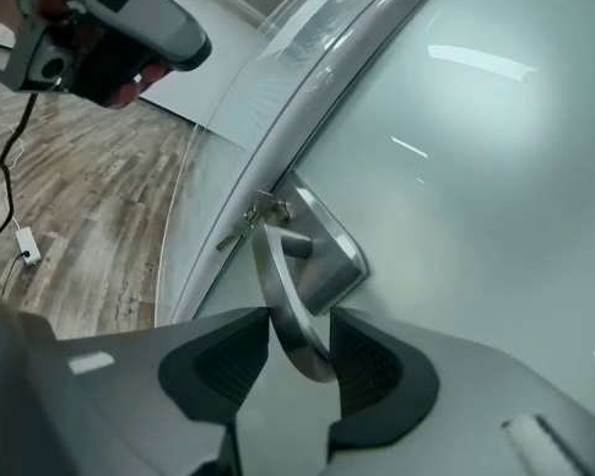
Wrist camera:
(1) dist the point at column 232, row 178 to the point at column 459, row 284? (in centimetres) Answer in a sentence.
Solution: The point at column 459, row 284 lies at a distance from the point at column 232, row 178 of about 29.9 cm.
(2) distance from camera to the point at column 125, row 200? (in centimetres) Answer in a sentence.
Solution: From the lens, the point at column 125, row 200 is about 118.3 cm away.
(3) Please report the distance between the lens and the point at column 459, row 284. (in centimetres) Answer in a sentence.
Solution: The scene depth at the point at column 459, row 284 is 9.6 cm.
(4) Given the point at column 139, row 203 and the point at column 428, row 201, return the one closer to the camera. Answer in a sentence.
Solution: Weighing the point at column 139, row 203 against the point at column 428, row 201 for camera distance, the nearer is the point at column 428, row 201.
